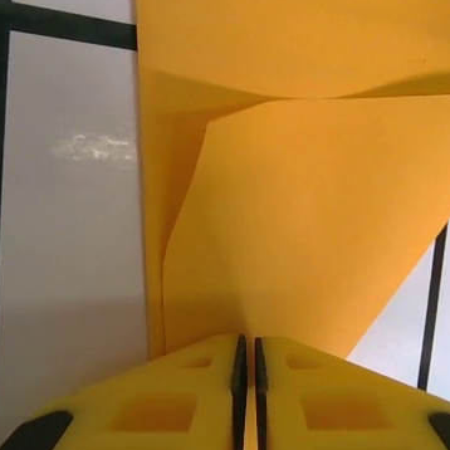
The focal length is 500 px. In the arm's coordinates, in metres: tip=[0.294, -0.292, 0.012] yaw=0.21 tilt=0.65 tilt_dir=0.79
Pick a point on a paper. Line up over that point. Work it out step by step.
Paper: pixel (337, 71)
Going straight down, the gripper lands at: (243, 352)
Gap right in the picture: about 0.021 m
Gap up in the picture: about 0.055 m
Picture right, in the arm's axes = (cos(yaw), sin(yaw)) = (cos(0.21), sin(0.21)) = (0.978, 0.208)
Picture up, in the arm's axes = (-sin(yaw), cos(yaw)) = (-0.208, 0.978)
Move = gap right * picture right + gap up * picture up = 0.021 * (0.978, 0.208) + 0.055 * (-0.208, 0.978) = (0.009, 0.058) m
Target = tip + move = (0.294, -0.292) + (0.009, 0.058) = (0.303, -0.234) m
Length of the move = sqrt(0.009^2 + 0.058^2) = 0.059 m
Lined up to begin with (within 0.02 m)? 0.059 >= 0.02, so no
